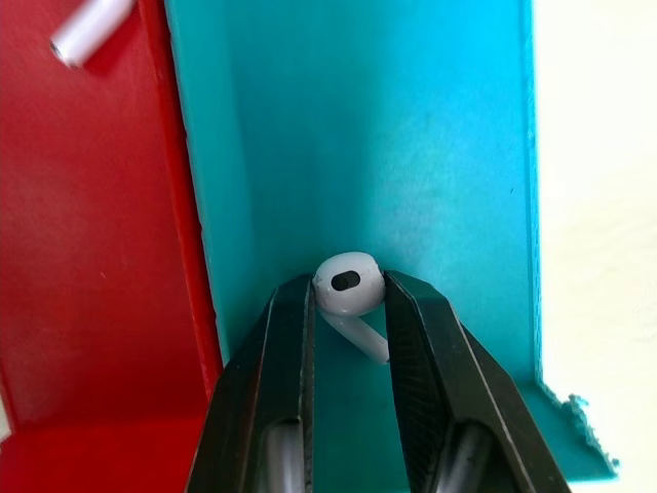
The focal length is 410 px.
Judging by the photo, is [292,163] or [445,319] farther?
[292,163]

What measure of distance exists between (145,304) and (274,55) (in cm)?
7.3

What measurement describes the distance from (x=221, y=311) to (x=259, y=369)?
0.022m

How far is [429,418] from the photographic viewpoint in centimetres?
6.3

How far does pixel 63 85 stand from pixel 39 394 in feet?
0.294

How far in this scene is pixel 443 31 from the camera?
0.095m

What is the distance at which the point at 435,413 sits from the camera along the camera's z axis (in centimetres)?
6.1

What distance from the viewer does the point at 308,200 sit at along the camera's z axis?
10.2 cm

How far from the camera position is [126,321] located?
4.47 inches

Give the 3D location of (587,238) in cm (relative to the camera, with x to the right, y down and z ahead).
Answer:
(6.7, -0.1, 10.4)

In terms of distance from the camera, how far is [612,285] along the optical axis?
107 millimetres

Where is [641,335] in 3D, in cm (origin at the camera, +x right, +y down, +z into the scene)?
(8.5, 2.5, 10.9)

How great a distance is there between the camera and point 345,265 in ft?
0.291

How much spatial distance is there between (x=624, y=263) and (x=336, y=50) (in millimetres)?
91

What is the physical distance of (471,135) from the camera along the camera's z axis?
0.325 ft

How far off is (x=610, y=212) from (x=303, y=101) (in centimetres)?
8.2

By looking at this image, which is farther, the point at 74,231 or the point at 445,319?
the point at 74,231

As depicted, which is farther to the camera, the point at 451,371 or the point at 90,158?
the point at 90,158

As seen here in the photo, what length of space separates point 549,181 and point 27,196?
0.448 feet

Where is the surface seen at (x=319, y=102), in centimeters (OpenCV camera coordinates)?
(-0.2, -3.3, 9.8)

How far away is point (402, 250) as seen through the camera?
0.342ft
